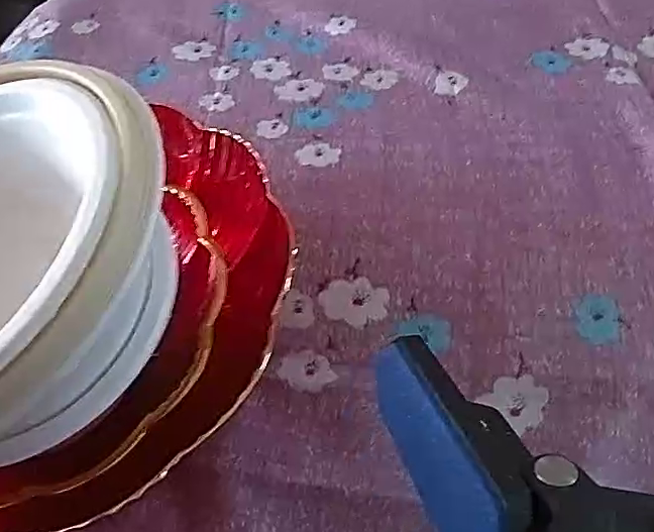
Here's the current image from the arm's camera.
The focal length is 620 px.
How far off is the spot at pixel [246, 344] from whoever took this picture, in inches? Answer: 7.2 inches
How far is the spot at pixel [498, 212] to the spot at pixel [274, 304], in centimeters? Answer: 12.1 centimeters
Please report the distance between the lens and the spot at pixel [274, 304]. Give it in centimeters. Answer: 18.8 centimeters
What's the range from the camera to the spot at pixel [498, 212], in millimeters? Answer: 262 millimeters
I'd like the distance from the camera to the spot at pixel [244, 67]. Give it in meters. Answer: 0.355 meters
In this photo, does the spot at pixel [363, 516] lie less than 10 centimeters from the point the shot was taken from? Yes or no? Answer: No
